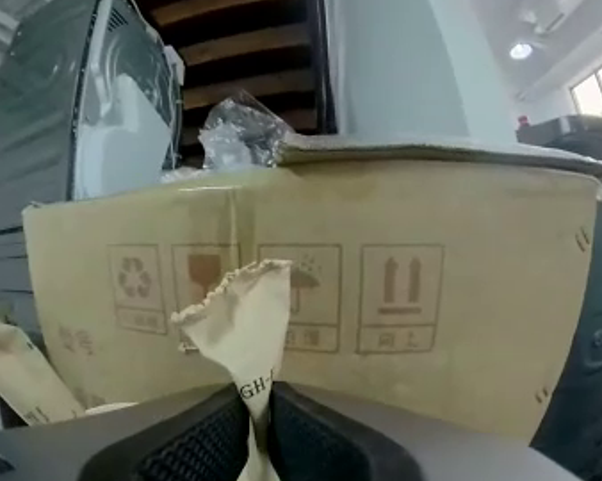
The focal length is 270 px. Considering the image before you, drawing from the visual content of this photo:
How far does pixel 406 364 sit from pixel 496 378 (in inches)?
2.83

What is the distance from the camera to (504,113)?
0.385 m

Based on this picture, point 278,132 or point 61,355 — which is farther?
point 278,132

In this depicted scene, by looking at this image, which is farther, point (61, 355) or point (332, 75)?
point (332, 75)

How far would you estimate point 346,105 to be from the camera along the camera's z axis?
1536mm

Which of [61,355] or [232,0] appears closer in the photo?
[61,355]

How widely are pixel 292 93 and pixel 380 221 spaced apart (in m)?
1.697

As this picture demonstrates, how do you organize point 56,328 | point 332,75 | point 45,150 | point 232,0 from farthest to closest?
point 332,75 → point 232,0 → point 45,150 → point 56,328

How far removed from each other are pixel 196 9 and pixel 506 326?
1.758 meters

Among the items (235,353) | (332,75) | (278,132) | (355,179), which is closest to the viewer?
(235,353)

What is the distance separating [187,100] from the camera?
1.559 m

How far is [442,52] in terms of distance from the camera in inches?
16.24

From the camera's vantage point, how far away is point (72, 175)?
19.44 inches

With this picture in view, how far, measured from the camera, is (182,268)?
16.8 cm

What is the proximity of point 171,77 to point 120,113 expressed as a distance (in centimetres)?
40.8

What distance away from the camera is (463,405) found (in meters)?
0.161

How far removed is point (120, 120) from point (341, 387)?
0.840 metres

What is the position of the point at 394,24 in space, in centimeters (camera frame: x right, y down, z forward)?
(25.9, -56.8, 59.3)

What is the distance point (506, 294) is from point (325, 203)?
12.8 centimetres

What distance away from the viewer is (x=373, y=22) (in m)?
0.759

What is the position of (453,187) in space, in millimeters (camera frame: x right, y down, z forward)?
(86, -30, 143)

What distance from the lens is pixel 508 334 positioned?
0.499ft

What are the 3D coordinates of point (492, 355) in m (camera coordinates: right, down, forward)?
(0.130, 0.075, 0.155)
